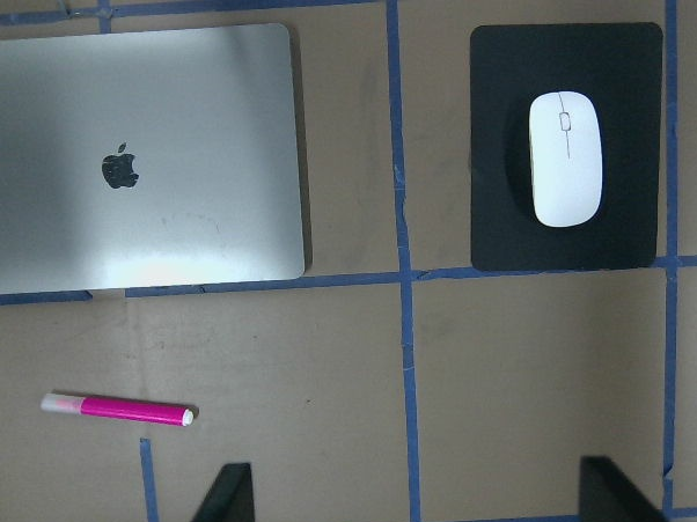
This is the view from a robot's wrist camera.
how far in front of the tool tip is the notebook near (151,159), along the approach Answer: Depth-wise, along the approach, the notebook near (151,159) lies in front of the fingers by 314 millimetres.
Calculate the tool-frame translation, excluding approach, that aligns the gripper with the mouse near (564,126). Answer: To line the gripper up with the mouse near (564,126) in its own frame, it should move 144 millimetres right and 149 millimetres up.
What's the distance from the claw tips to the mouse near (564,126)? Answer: The distance separating the mouse near (564,126) from the fingertips is 363 millimetres.
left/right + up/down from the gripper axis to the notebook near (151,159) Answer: The sideways and vertical offset from the gripper's axis to the notebook near (151,159) is 202 millimetres left and 125 millimetres up.
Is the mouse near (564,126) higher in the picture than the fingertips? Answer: Yes.
